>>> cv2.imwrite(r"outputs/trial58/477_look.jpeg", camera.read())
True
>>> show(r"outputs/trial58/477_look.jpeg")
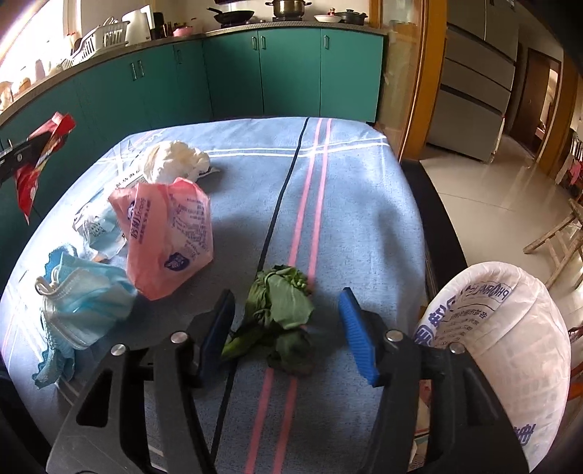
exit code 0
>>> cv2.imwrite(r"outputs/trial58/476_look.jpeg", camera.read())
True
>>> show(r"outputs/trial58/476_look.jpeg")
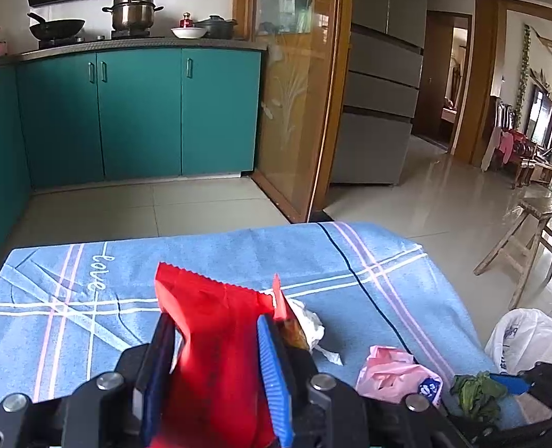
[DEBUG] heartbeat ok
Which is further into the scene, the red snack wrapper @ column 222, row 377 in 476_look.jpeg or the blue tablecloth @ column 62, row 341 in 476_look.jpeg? blue tablecloth
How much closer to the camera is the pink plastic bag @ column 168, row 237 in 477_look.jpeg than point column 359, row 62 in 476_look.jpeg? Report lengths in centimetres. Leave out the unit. 147
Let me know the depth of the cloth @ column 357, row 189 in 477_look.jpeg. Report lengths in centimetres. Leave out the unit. 20
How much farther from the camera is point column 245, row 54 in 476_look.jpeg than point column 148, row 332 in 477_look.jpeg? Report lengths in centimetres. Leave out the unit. 139
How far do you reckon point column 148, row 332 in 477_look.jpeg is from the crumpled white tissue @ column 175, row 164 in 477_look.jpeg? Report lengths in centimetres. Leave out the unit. 16
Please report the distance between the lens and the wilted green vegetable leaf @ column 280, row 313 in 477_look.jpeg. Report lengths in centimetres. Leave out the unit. 10
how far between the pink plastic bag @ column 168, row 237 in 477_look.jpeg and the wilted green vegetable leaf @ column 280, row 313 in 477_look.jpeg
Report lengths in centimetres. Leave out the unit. 8
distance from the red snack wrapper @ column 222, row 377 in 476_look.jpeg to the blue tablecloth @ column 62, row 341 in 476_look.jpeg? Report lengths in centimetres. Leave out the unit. 22
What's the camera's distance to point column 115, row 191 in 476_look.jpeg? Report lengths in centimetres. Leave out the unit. 153
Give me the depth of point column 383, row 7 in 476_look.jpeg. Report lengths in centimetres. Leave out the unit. 147
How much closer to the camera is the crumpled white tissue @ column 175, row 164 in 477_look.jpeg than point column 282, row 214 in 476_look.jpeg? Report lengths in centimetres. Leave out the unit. 137
